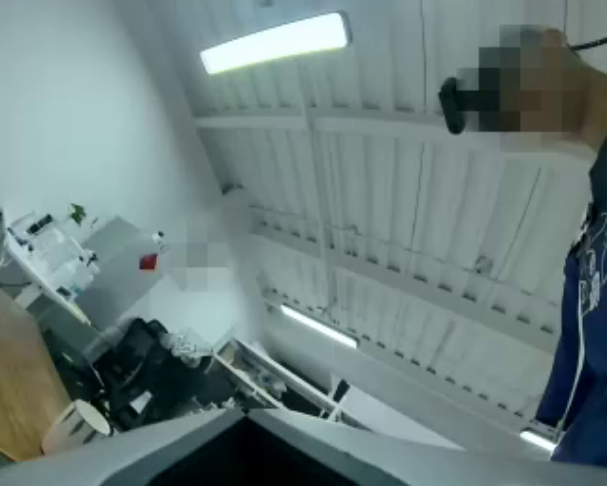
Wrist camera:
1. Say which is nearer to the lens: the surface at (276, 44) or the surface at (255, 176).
the surface at (276, 44)
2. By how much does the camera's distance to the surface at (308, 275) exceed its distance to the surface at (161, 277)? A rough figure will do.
approximately 1.4 metres
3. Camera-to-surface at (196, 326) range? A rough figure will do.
approximately 3.4 metres
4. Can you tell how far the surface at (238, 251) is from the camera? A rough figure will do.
approximately 3.7 metres
